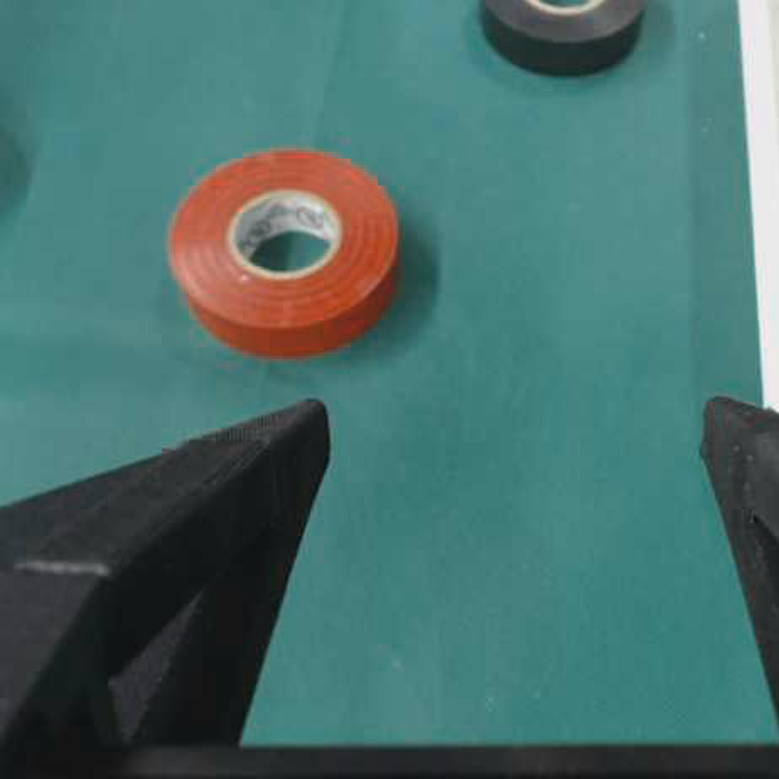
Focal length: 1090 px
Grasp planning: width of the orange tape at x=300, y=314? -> I'd put it at 7.1 cm.
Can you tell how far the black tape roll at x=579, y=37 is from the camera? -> Maybe 40.5 cm.
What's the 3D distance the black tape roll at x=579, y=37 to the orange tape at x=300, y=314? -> Looks like 15.4 cm.
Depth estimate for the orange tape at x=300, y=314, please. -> 33.8 cm.
